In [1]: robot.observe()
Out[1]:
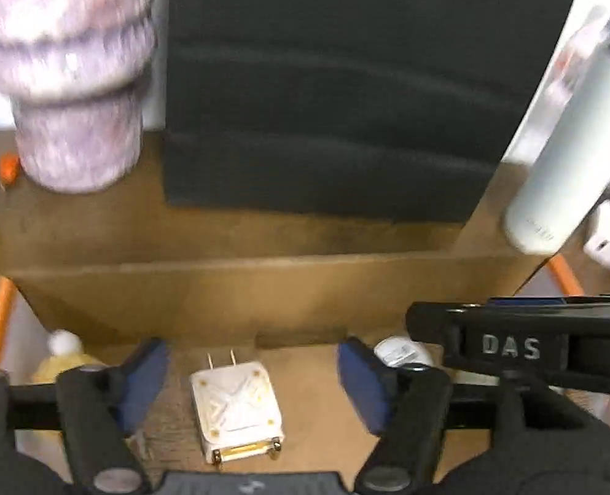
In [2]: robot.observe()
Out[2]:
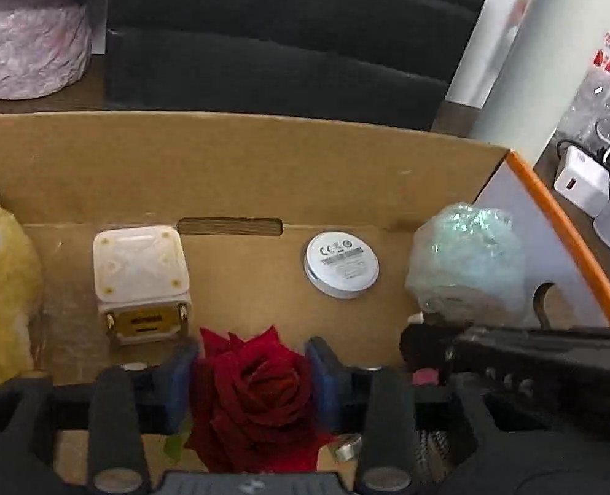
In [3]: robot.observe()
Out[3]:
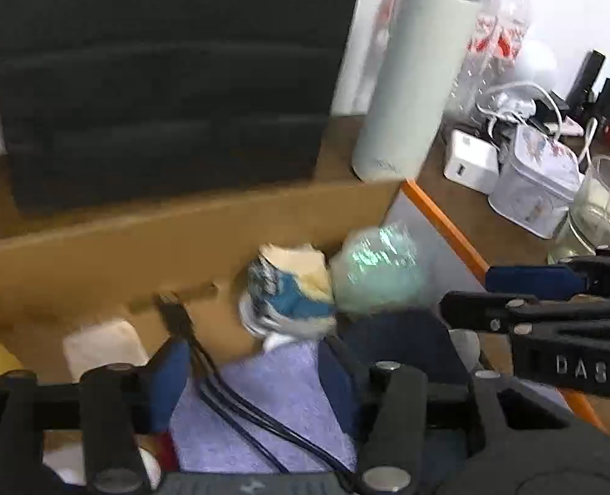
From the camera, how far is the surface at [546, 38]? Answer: The surface at [546, 38] has a depth from the camera of 55.0 cm.
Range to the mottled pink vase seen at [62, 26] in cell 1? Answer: The camera is separated from the mottled pink vase seen at [62, 26] in cell 1 by 21.2 cm.
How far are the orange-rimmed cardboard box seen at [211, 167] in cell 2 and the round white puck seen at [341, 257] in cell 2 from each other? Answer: In the real scene, the orange-rimmed cardboard box seen at [211, 167] in cell 2 and the round white puck seen at [341, 257] in cell 2 are separated by 8.2 cm, point to point.
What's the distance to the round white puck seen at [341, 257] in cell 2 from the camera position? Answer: The round white puck seen at [341, 257] in cell 2 lies at roughly 24.1 cm from the camera.
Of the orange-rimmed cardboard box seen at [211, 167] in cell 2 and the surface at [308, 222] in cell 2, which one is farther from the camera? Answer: Ranking the surface at [308, 222] in cell 2 and the orange-rimmed cardboard box seen at [211, 167] in cell 2 by depth, the farther comes out as the surface at [308, 222] in cell 2.
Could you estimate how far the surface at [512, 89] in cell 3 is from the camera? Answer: The camera's distance to the surface at [512, 89] in cell 3 comes out to 51.9 cm.
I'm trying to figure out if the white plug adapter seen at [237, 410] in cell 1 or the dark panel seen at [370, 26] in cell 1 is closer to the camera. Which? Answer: Of the two, the white plug adapter seen at [237, 410] in cell 1 and the dark panel seen at [370, 26] in cell 1, the one nearest the camera is the white plug adapter.
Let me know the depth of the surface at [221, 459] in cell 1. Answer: Looking through the camera, the surface at [221, 459] in cell 1 is about 20.6 cm away.
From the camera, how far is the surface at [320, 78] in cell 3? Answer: Looking through the camera, the surface at [320, 78] in cell 3 is about 33.1 cm away.
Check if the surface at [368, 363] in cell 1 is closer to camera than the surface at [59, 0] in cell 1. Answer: yes
